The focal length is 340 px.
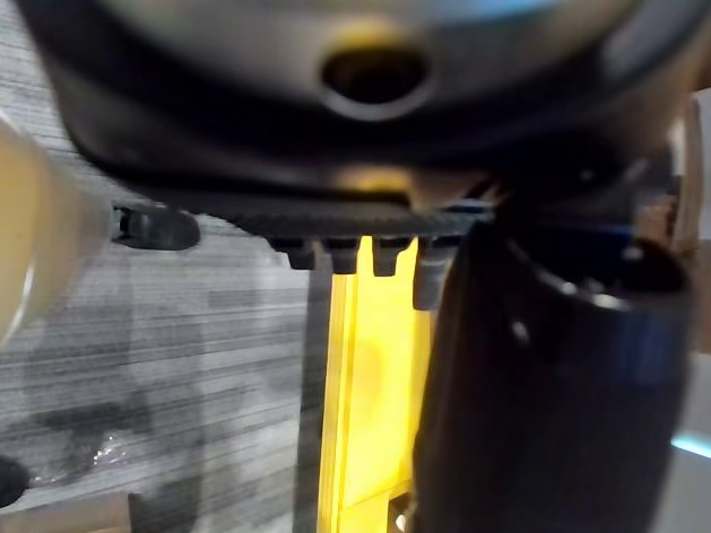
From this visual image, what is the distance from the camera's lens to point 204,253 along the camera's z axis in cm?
63.3

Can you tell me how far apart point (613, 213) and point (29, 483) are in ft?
2.475

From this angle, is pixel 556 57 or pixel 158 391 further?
pixel 158 391

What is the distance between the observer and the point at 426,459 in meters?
0.065

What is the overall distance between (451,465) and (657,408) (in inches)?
1.28

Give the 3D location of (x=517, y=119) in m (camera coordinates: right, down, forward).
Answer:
(0.021, -0.019, 0.044)

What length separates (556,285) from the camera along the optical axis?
0.148 feet

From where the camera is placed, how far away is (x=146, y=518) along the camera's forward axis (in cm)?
61.8

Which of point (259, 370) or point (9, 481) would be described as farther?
point (259, 370)

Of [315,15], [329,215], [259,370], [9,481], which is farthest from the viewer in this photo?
[259,370]

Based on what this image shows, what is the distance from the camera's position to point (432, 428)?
6.3cm

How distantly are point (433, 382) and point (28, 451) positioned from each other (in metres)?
0.745

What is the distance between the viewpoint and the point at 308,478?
32.44 inches

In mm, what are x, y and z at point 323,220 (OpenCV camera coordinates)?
(-6, -9, 69)

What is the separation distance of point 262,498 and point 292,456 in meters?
0.106

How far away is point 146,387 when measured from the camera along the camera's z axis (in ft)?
1.972

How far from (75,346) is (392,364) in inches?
20.68

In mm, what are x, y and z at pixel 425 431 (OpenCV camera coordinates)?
(14, 34, 67)

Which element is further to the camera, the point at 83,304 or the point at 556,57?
the point at 83,304

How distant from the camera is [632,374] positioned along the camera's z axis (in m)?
0.043

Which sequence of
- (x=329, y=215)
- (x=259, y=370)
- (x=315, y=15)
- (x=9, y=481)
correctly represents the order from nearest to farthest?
(x=315, y=15)
(x=329, y=215)
(x=9, y=481)
(x=259, y=370)

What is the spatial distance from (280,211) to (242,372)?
2.336ft

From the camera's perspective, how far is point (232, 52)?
0.043 meters
